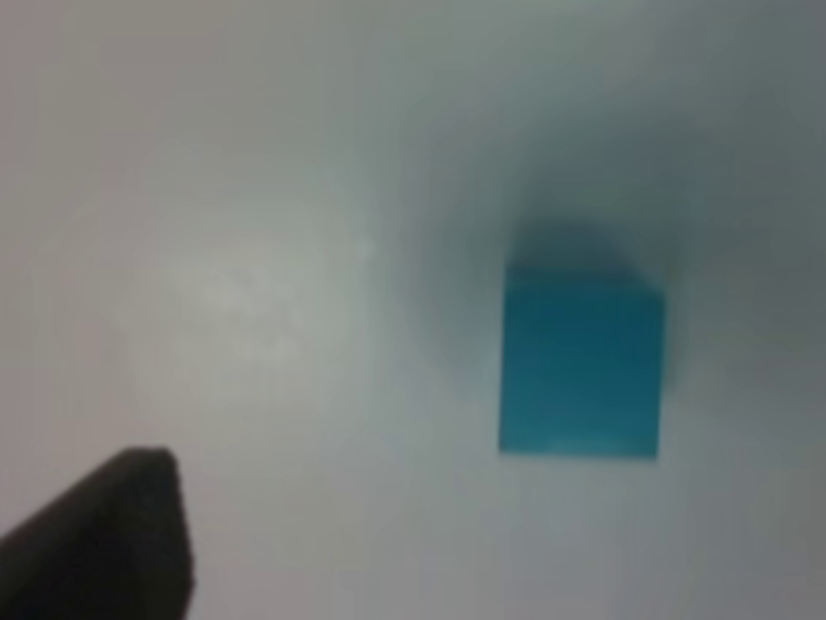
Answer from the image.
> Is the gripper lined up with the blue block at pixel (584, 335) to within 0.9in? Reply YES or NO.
NO
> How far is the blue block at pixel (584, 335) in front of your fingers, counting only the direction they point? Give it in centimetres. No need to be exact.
about 11cm
